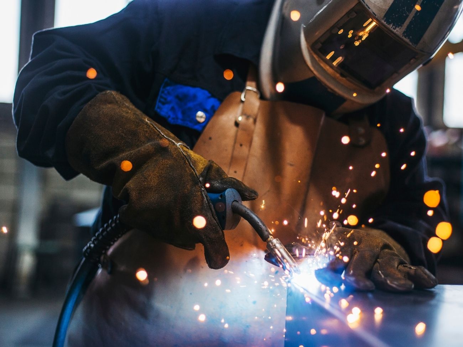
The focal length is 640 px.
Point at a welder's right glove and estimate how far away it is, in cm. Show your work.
Position in the image: (150, 174)
Endpoints: (81, 111), (228, 251)
Apparent size = √((228 - 81)² + (251 - 111)²) = 203 px
Physical size ≈ 28.5 cm
Depth = focal length × physical size / apparent size = 640 × 28.5 / 203 = 89.9 cm
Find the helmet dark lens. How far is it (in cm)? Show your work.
Position in the image: (362, 49)
Endpoints: (322, 35), (407, 64)
Apparent size = √((407 - 322)² + (64 - 35)²) = 90 px
Physical size ≈ 14.5 cm
Depth = focal length × physical size / apparent size = 640 × 14.5 / 90 = 103.1 cm
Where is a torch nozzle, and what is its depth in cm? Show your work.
Position in the image: (268, 238)
Endpoints: (235, 201), (298, 272)
Apparent size = √((298 - 235)² + (272 - 201)²) = 95 px
Physical size ≈ 12.8 cm
Depth = focal length × physical size / apparent size = 640 × 12.8 / 95 = 86.2 cm
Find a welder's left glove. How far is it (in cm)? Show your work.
Position in the image: (372, 262)
Endpoints: (327, 249), (436, 280)
Apparent size = √((436 - 327)² + (280 - 249)²) = 113 px
Physical size ≈ 17.1 cm
Depth = focal length × physical size / apparent size = 640 × 17.1 / 113 = 96.8 cm
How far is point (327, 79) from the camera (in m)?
1.058
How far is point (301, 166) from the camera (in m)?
1.095
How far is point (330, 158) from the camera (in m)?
1.141
